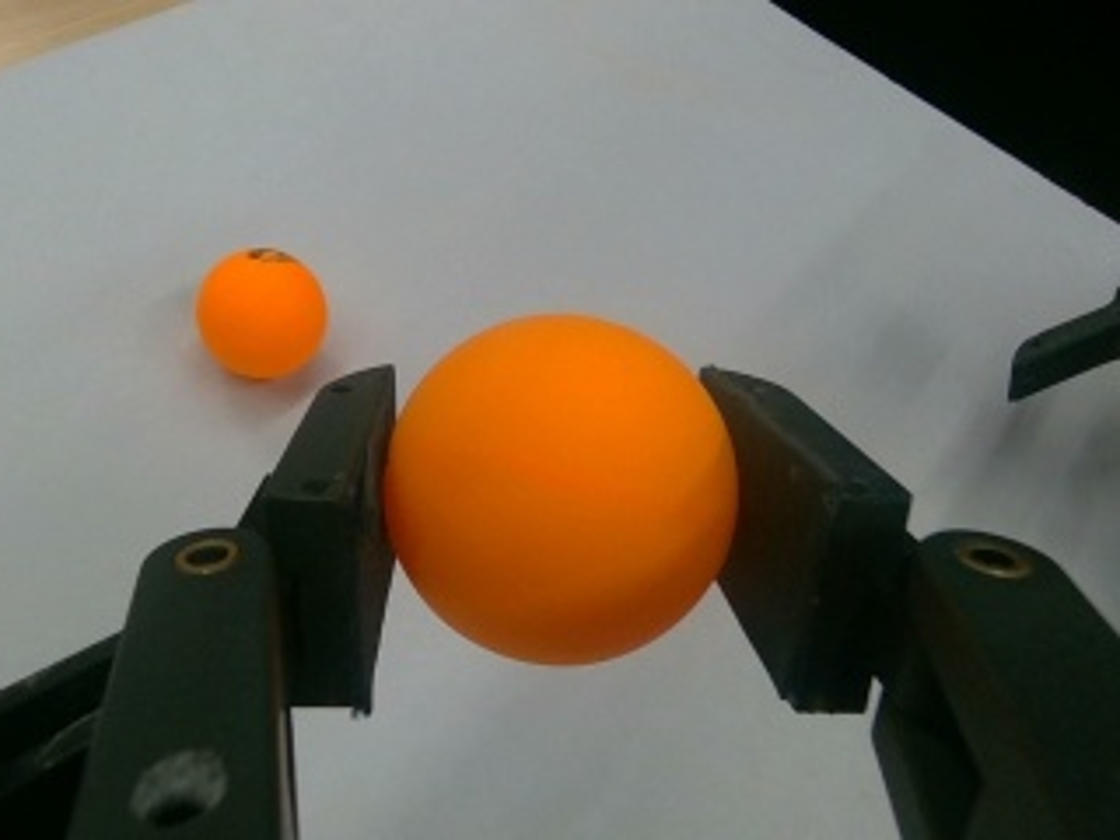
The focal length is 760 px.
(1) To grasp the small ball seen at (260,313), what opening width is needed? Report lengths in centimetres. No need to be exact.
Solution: 4
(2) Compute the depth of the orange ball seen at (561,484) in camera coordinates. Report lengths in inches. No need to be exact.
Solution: 3
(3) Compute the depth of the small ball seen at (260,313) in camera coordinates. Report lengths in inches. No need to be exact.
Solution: 9
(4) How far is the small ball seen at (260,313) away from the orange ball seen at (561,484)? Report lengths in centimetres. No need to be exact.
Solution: 17
